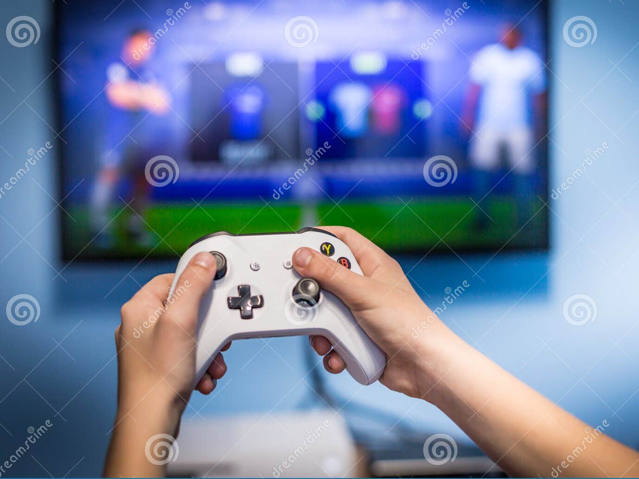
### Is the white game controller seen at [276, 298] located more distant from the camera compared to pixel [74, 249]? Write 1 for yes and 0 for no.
0

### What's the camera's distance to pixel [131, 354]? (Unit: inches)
17 in.

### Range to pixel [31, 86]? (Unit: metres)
0.55 m.

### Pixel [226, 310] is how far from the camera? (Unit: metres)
0.44 m.

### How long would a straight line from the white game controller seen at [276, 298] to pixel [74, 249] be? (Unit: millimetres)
220 mm.

